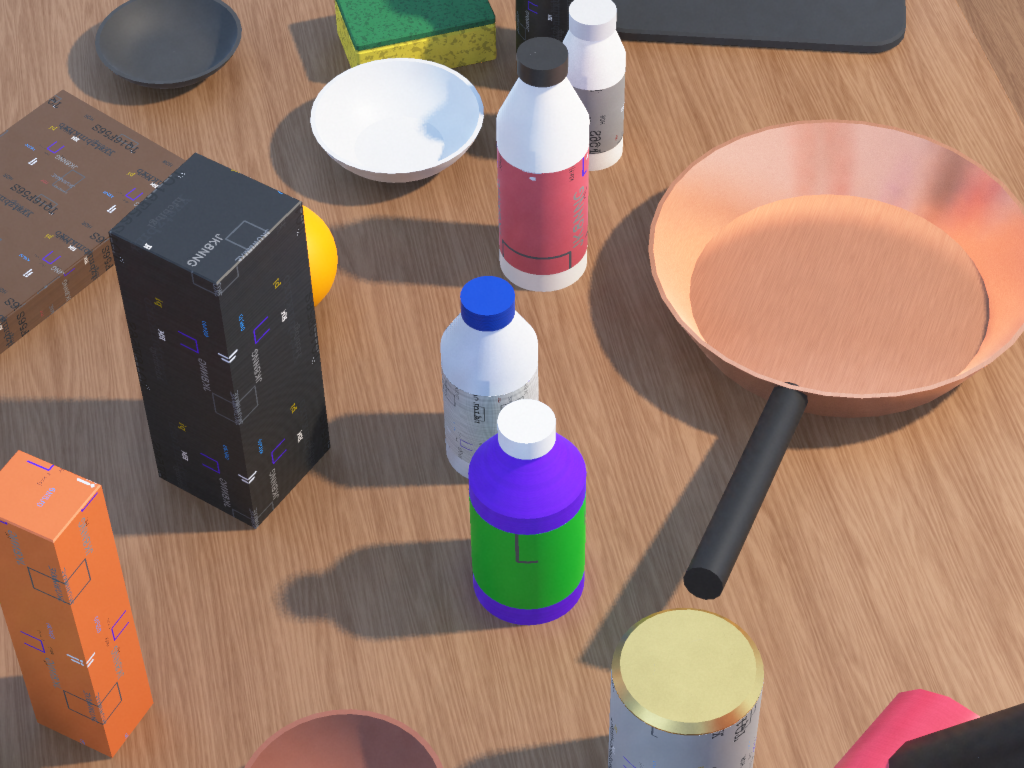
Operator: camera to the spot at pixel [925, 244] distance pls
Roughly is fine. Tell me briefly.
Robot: 1.4 meters.
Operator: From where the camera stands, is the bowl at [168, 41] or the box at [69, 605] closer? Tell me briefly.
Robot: The box is in front.
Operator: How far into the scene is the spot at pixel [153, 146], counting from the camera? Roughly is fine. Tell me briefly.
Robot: 1.5 meters from the camera.
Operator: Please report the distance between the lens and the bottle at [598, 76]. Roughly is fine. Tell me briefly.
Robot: The bottle at [598, 76] sits about 1.4 meters away.
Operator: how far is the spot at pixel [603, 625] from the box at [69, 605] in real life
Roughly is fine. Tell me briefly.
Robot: Looks like 0.3 meters.
